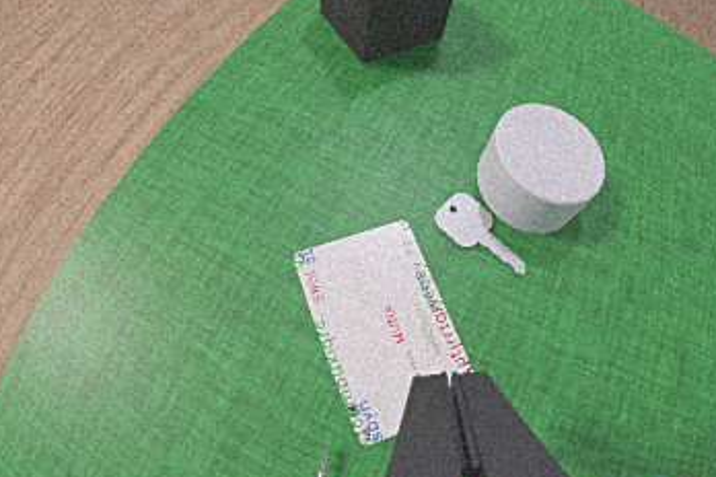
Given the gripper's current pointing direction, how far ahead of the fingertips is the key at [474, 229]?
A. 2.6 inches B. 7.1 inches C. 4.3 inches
C.
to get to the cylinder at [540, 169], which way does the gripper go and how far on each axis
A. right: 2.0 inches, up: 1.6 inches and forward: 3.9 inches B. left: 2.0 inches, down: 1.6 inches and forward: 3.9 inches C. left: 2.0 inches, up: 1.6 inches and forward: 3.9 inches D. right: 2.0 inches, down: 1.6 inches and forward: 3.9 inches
A.
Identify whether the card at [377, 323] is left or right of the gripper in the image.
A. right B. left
B.
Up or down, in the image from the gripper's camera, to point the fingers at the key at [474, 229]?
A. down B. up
B.
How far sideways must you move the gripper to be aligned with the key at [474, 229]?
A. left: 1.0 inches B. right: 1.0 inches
B.
